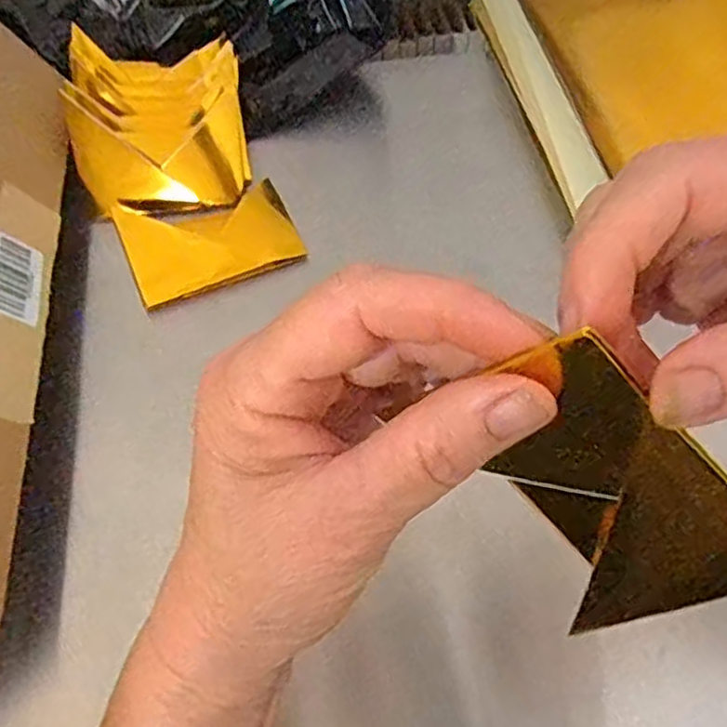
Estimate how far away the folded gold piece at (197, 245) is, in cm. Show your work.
Edge pixels: (128, 262), (286, 209)
Actual span ≈ 10.1 cm
Span in the image = √((286 - 128)² + (262 - 209)²) = 167 px
Focal length ≈ 700 px
Depth = focal length · actual span / span in the image = 700 · 10.1 / 167 = 42.3 cm
